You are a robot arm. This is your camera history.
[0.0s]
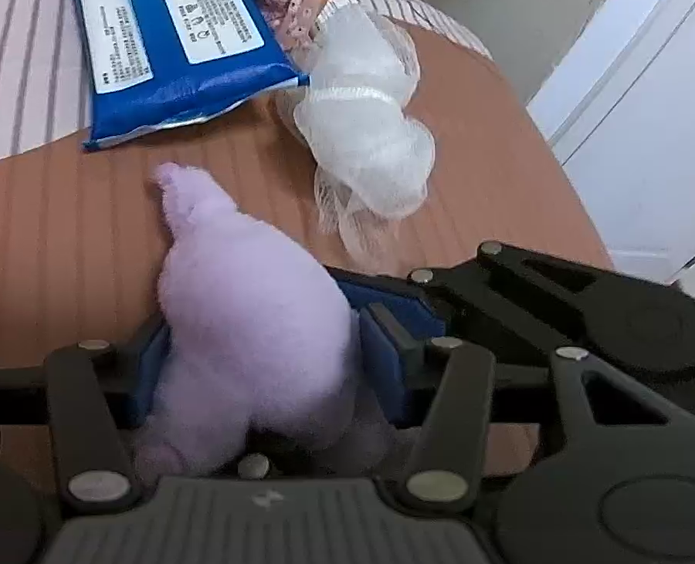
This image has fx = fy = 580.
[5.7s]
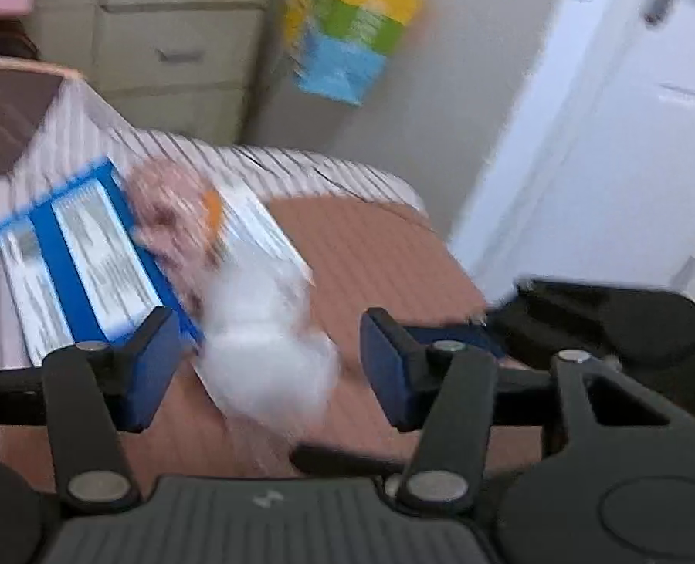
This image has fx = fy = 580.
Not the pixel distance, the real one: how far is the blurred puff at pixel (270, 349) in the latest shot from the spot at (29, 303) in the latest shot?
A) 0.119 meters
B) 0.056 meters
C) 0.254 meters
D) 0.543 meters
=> A
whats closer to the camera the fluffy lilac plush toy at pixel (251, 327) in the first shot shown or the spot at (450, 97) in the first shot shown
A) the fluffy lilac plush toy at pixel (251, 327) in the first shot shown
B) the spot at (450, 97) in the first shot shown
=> A
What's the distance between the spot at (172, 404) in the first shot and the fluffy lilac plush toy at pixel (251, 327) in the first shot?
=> 0.025 meters
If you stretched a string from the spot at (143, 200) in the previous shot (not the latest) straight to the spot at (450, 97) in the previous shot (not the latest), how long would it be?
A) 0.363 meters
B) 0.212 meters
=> B
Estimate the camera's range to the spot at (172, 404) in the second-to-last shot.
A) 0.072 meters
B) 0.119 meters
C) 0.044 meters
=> B
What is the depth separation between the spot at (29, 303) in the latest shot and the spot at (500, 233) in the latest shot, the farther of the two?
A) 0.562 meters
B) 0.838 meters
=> A
